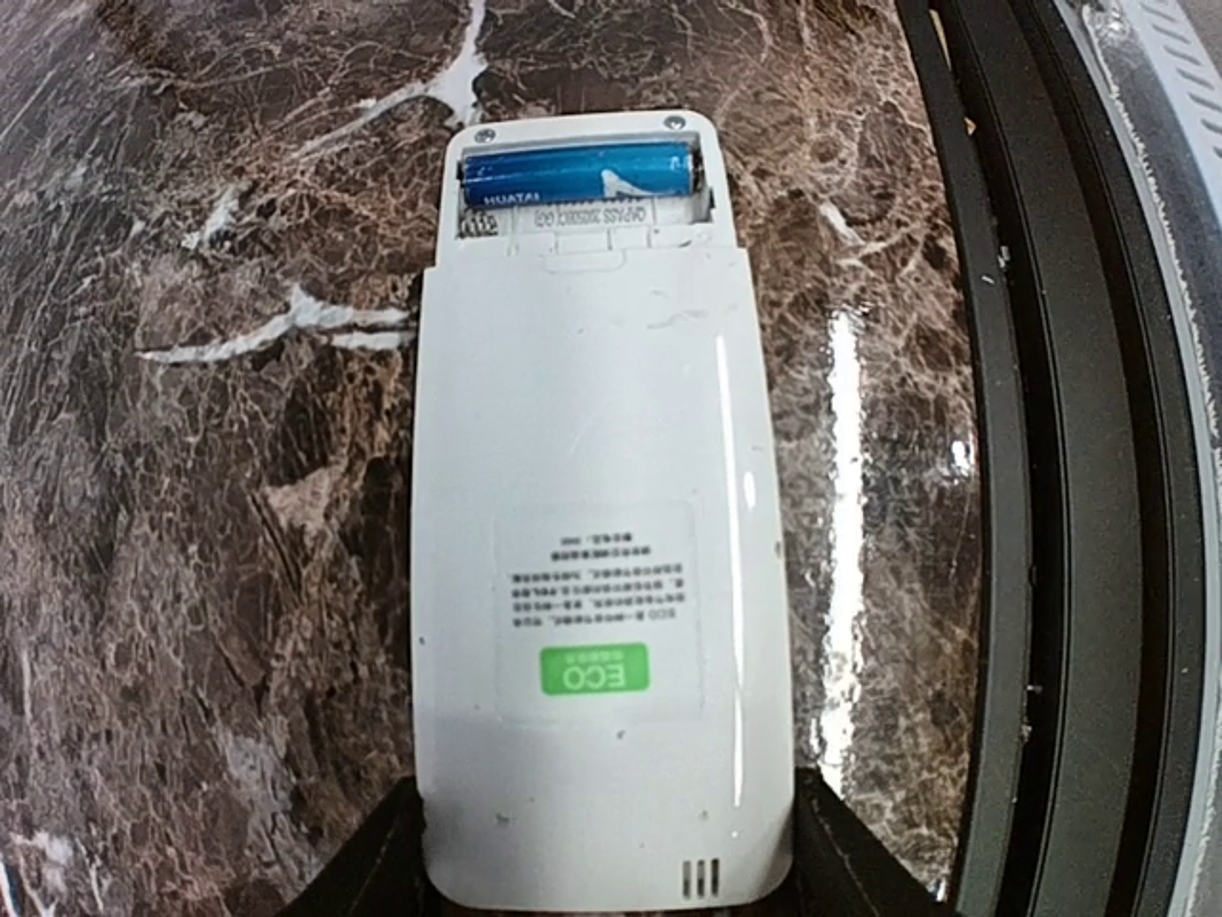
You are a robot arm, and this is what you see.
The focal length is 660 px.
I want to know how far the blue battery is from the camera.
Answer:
11.0 centimetres
